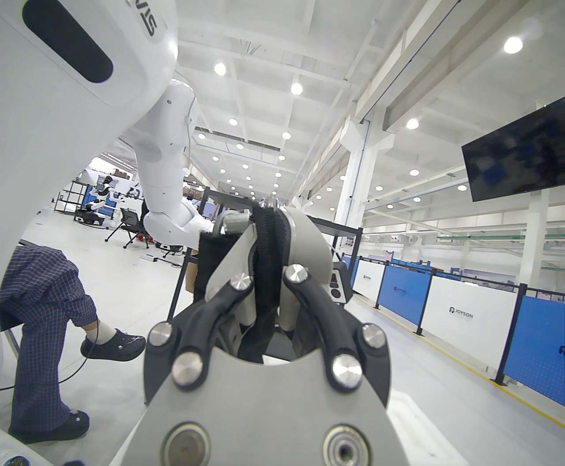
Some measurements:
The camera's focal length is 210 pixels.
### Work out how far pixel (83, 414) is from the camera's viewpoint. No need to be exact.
About 70 cm.

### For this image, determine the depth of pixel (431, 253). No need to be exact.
About 492 cm.

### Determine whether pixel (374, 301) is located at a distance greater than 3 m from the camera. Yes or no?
Yes.

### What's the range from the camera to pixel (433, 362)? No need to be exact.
About 229 cm.

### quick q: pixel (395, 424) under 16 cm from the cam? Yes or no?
No.

